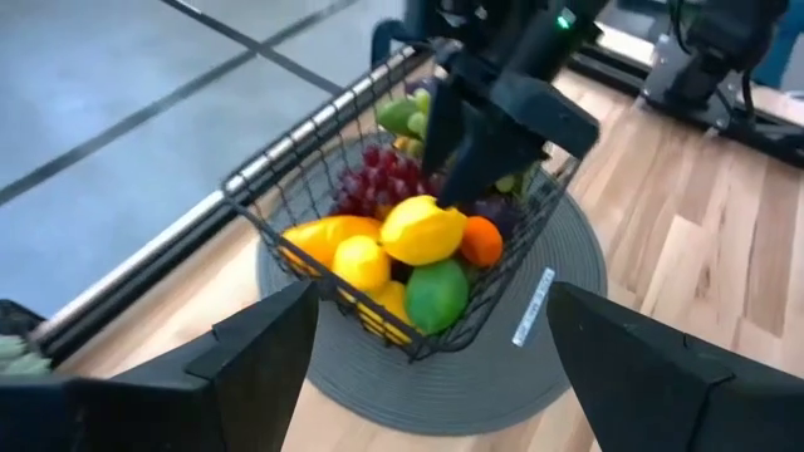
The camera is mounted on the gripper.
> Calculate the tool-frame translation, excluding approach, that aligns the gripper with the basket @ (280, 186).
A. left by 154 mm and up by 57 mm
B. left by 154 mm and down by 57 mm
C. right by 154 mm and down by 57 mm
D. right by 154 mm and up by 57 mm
B
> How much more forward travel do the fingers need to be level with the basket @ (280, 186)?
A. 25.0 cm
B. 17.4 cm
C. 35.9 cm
C
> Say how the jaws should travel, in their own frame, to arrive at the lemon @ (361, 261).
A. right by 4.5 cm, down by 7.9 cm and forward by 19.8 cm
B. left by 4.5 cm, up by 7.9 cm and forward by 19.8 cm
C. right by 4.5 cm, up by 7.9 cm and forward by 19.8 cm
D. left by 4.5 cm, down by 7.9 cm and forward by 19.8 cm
D
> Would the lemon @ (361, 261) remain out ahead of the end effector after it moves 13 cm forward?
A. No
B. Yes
B
